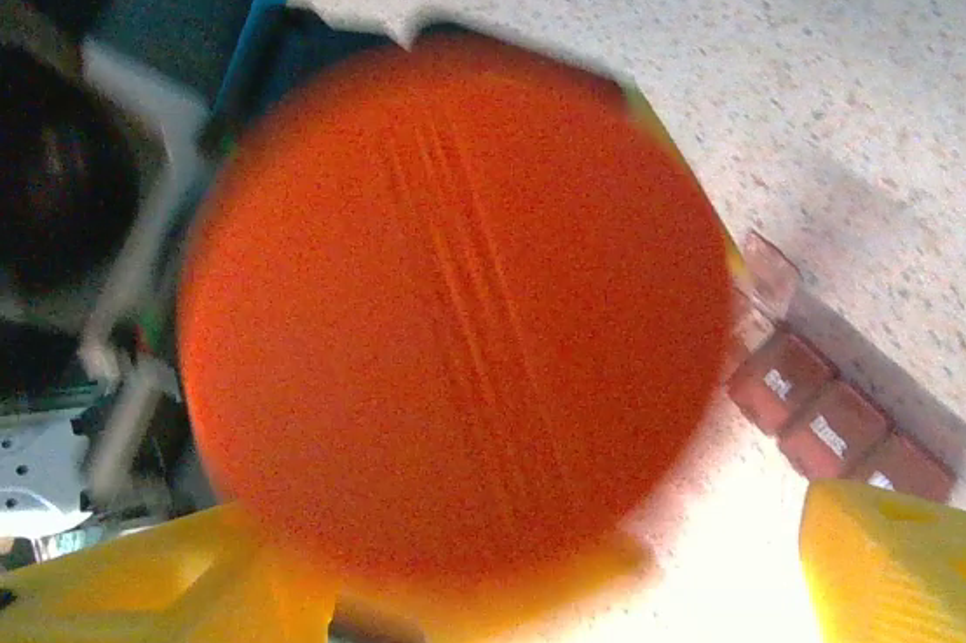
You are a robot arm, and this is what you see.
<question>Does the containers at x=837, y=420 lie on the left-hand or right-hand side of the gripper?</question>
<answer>right</answer>
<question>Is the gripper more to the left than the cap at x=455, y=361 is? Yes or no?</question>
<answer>No.</answer>
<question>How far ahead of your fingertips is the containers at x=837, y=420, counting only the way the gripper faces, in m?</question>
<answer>0.146</answer>
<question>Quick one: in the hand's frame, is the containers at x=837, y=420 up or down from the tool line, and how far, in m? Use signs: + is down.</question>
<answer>0.104</answer>
